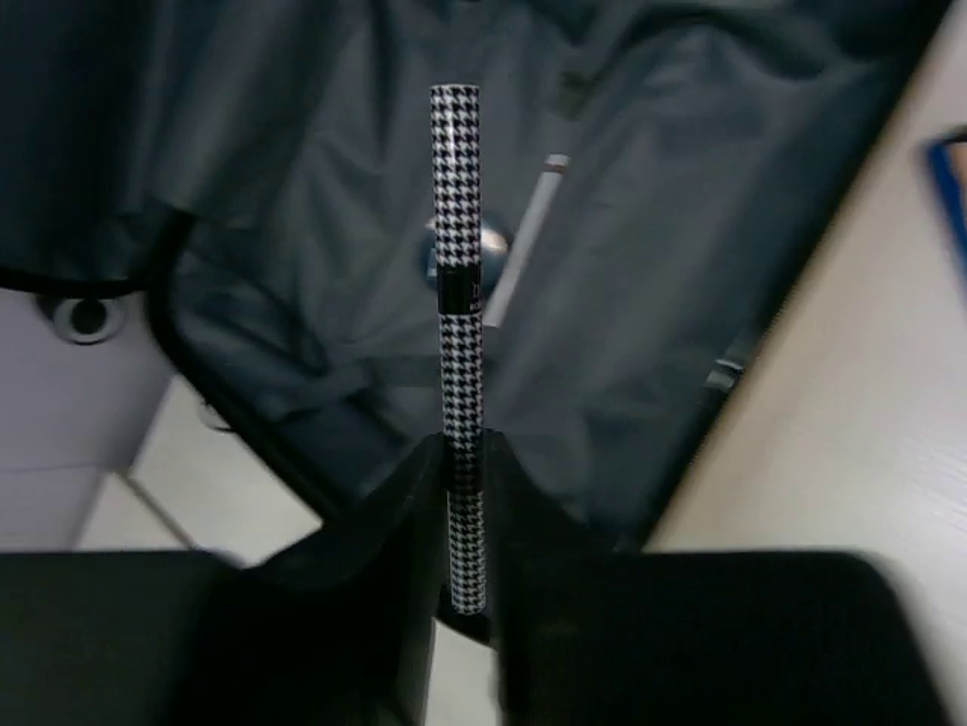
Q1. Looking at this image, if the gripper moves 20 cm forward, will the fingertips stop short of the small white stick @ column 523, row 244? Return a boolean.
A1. true

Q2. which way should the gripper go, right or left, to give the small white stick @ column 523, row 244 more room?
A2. left

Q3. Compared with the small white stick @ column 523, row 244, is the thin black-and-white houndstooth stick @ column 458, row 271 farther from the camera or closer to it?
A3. closer

